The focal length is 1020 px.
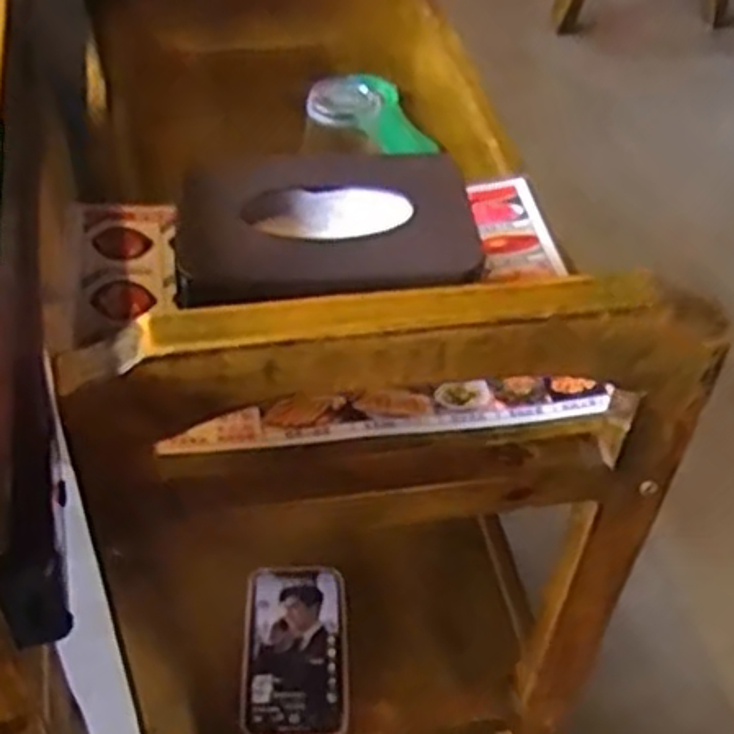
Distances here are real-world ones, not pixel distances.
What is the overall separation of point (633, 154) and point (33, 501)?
1348mm

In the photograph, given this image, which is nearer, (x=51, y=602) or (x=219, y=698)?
(x=51, y=602)

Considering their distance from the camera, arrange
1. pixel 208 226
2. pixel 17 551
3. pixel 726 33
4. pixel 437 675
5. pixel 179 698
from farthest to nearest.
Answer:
pixel 726 33, pixel 437 675, pixel 179 698, pixel 208 226, pixel 17 551

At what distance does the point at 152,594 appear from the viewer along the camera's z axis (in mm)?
521

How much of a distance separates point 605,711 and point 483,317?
2.205 feet

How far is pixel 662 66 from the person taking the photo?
1903 millimetres

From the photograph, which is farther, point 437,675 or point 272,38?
point 272,38

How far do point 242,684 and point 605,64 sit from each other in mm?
1486

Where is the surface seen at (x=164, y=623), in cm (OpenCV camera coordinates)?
(-10.9, 13.7, 53.8)

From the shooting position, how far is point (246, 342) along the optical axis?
413 mm

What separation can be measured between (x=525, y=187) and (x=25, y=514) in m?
0.40

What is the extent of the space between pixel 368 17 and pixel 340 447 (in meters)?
0.44

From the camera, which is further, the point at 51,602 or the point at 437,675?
the point at 437,675

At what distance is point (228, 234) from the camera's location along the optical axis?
1.706ft

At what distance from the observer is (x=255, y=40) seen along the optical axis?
0.79 metres

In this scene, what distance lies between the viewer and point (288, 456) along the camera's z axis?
51.8 centimetres

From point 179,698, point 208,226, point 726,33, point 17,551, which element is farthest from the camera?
point 726,33

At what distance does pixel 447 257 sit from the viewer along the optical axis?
0.53 m

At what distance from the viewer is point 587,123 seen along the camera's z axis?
63.86 inches

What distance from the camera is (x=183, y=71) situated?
746 mm

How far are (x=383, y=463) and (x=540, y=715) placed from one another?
0.978 feet

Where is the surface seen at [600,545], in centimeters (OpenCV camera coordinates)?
(13.0, 9.9, 57.0)

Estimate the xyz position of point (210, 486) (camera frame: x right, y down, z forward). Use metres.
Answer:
(-0.078, 0.059, 0.498)
